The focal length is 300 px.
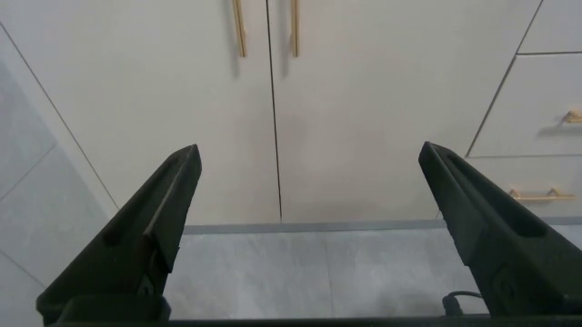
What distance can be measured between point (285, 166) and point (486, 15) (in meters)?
0.418

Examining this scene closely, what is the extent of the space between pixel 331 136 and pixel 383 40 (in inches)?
7.55

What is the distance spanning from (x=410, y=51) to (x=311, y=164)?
0.909ft

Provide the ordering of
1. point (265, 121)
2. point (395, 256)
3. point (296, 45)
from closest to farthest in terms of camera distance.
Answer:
point (296, 45), point (265, 121), point (395, 256)

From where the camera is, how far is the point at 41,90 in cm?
50.5

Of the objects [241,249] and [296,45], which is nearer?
[296,45]

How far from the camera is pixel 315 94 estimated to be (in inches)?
20.25

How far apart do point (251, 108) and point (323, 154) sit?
17.5 centimetres

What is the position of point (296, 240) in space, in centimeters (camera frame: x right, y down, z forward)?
(2.4, 21.0, 85.6)

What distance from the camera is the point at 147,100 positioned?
0.518 metres

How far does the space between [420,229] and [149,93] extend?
0.787m

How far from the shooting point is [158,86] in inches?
19.74

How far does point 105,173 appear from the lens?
632 mm

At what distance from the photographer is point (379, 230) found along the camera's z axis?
0.873 meters

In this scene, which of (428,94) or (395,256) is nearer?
(428,94)

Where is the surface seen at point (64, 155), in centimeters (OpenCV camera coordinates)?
(-44.5, -2.3, 58.5)

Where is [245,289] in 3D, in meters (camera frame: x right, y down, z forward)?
(-0.112, 0.313, 0.760)

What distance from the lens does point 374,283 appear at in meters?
0.765

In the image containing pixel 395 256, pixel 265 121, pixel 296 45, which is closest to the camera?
pixel 296 45

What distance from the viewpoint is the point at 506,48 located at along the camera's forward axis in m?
0.466

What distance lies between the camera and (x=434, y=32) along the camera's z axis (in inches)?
17.62

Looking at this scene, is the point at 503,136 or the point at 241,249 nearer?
the point at 503,136

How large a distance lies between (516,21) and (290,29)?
0.339 metres
